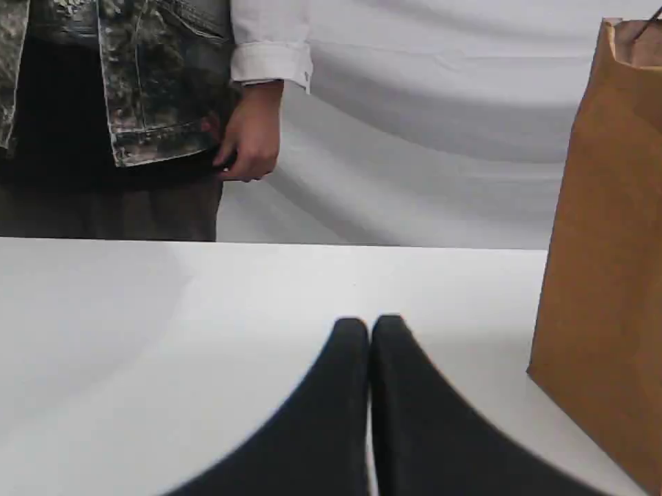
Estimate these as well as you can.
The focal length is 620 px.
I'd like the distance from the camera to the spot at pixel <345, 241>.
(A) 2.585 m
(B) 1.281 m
(B)
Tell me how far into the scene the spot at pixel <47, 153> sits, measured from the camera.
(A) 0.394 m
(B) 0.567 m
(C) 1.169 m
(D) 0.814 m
(D)
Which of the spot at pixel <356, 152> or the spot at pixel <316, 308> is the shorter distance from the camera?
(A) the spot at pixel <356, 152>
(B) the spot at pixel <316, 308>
(B)
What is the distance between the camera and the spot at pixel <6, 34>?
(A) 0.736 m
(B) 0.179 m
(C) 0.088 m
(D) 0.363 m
(A)
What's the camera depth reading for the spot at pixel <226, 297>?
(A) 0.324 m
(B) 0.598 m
(B)
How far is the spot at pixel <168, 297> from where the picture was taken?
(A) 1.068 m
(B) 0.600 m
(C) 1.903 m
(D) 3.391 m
(B)
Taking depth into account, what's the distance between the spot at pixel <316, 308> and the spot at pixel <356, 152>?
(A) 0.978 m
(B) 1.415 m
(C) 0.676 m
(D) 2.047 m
(C)
